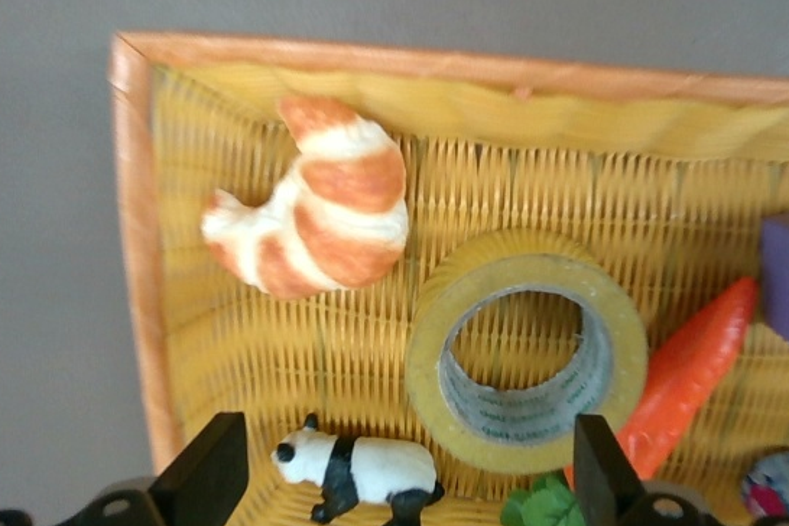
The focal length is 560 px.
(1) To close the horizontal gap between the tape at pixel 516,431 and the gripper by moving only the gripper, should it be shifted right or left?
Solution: Right
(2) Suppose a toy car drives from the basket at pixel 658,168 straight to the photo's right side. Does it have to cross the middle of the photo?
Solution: No
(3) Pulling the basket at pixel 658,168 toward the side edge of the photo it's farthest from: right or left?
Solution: Left
